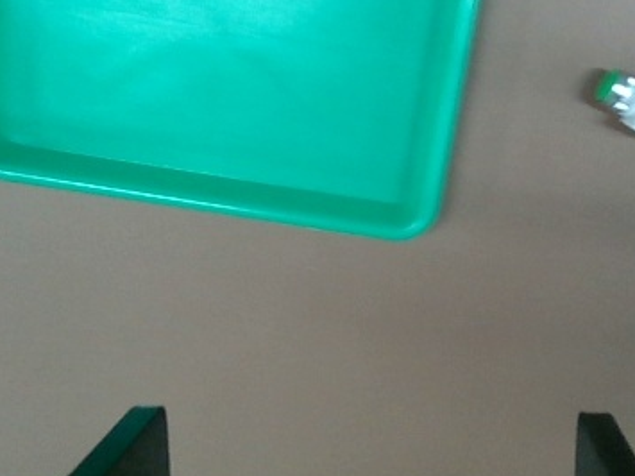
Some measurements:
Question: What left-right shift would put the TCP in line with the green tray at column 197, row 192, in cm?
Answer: For the green tray: 14.8cm to the left.

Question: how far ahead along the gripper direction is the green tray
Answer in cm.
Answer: Looks like 33.6cm.

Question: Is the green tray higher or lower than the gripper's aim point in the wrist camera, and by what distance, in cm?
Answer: Move 3.1cm up.

